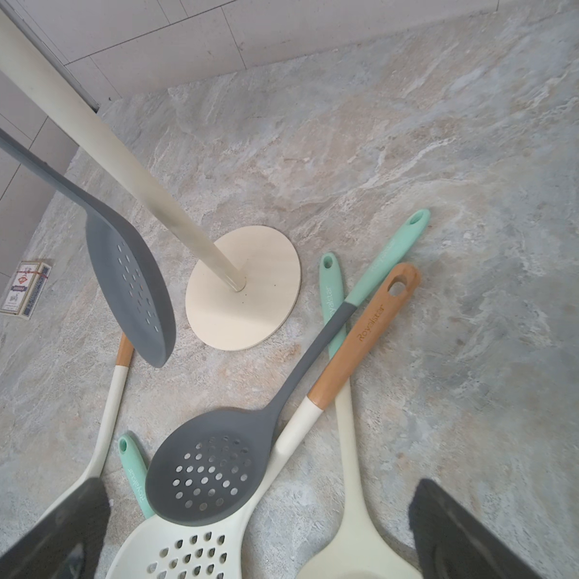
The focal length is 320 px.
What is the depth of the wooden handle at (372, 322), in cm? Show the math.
Real size ≈ 12.7 cm
Endpoints: (314, 404), (413, 266)
Apparent size = √((413 - 314)² + (404 - 266)²) = 170 px
Distance from the camera = focal length × real size / apparent size = 320 × 12.7 / 170 = 23.9 cm
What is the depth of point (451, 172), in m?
0.31
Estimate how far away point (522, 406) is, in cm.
22.8
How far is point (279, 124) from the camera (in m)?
0.43
